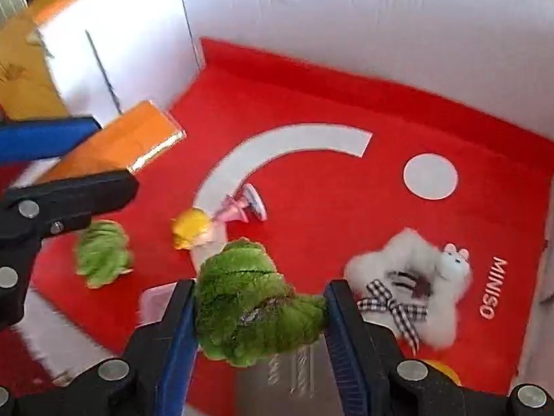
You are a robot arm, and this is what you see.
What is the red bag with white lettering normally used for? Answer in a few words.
Carrying shopping

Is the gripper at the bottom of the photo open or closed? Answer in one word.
Open

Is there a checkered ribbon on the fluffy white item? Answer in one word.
Yes

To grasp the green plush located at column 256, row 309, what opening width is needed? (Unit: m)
0.033

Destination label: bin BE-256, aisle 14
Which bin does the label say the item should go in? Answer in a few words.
Bin BE-256

